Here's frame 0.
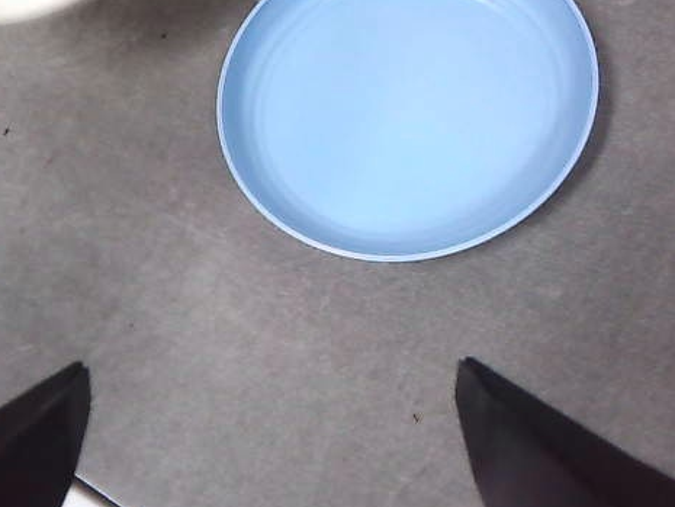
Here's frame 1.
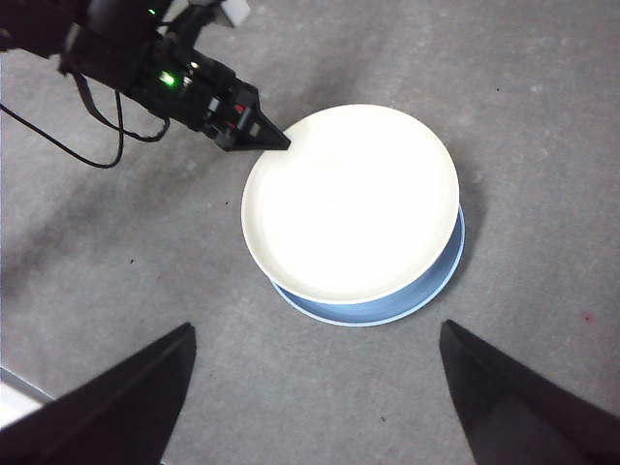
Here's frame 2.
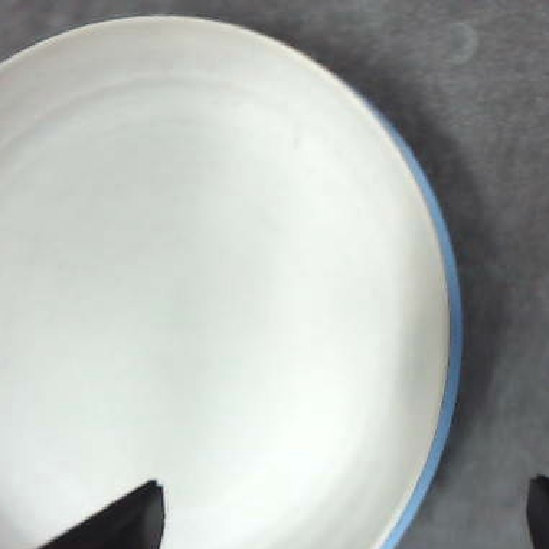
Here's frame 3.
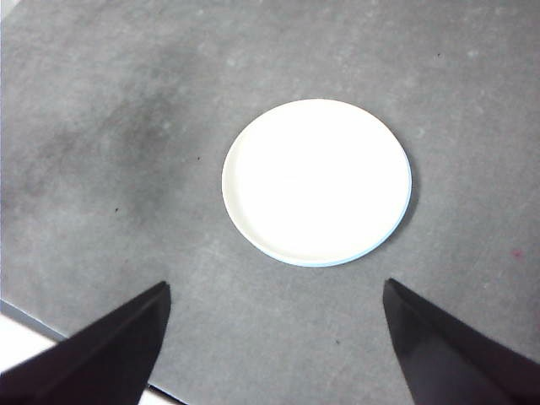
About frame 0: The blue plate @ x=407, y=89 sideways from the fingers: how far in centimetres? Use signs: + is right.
+7.6
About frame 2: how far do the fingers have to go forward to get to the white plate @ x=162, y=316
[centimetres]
11.8
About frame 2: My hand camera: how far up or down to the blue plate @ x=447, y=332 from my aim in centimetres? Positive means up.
+0.8
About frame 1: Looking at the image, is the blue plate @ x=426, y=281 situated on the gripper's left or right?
right
